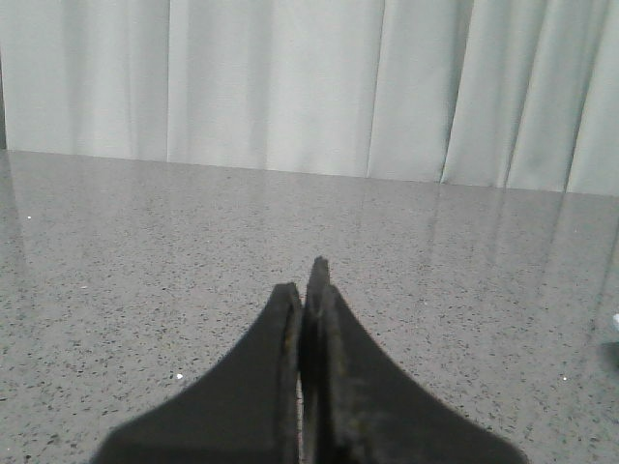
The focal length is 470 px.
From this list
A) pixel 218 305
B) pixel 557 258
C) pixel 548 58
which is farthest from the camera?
pixel 548 58

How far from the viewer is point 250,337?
3.56 inches

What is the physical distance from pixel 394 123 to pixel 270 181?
0.205m

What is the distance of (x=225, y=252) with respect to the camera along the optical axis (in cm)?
43.0

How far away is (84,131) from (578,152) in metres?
0.755

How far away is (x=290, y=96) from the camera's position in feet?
2.322

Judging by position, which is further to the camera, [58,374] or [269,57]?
[269,57]

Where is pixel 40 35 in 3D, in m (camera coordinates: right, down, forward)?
(-0.383, -0.249, 0.678)

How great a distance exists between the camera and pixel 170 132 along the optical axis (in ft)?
2.391

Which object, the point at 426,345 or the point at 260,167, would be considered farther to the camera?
the point at 260,167

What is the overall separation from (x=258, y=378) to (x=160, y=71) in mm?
696

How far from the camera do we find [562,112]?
28.15 inches

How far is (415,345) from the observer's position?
0.307 metres

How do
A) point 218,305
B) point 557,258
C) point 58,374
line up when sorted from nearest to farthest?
point 58,374, point 218,305, point 557,258

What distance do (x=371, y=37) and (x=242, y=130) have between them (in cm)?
23.3

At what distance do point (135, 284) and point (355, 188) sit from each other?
15.38 inches

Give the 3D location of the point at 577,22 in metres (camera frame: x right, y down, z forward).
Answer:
(0.378, -0.265, 0.675)

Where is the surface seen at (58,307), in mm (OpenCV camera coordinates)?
(-169, 65, 321)

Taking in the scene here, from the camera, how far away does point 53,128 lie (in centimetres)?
72.7

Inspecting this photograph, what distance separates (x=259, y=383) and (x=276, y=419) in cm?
1.1

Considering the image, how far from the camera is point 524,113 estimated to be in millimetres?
707

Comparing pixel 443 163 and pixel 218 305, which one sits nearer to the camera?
pixel 218 305

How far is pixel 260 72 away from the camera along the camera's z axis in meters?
0.698
